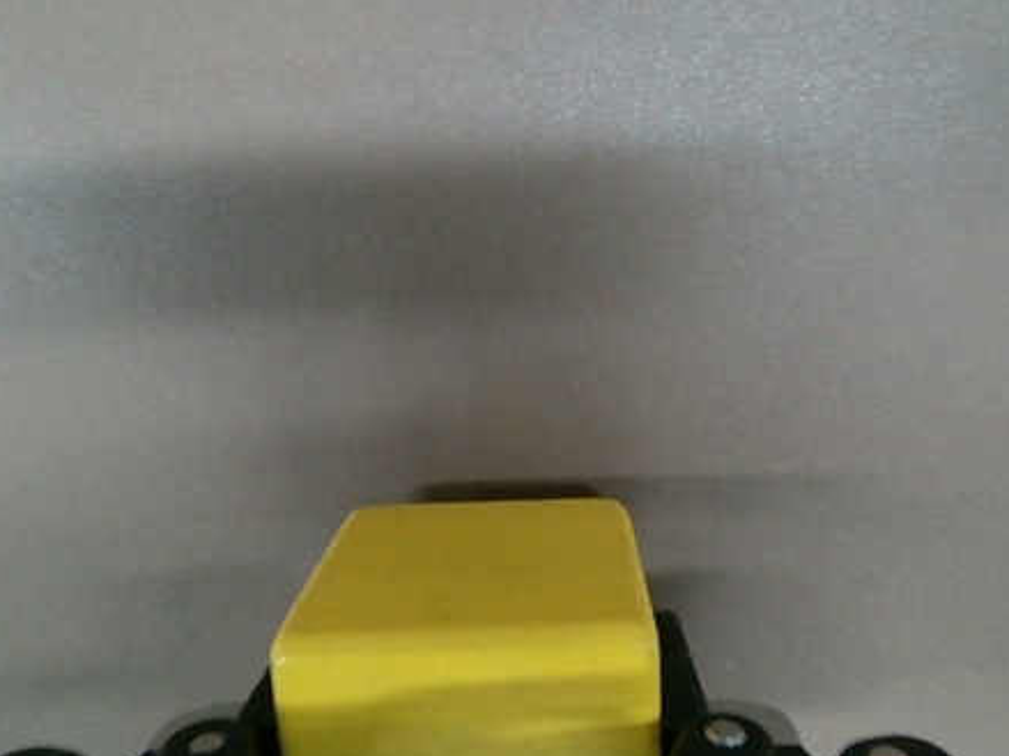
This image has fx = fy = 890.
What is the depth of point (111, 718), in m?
0.179
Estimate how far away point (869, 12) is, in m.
0.151
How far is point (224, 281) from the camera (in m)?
0.162
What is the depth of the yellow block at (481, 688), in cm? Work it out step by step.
True size: about 4.9 cm
Edges: (274, 688), (658, 688)
Apparent size = 658 - 274 = 384 px
Depth = focal length * true size / apparent size = 890 * 4.9 / 384 = 11.4 cm
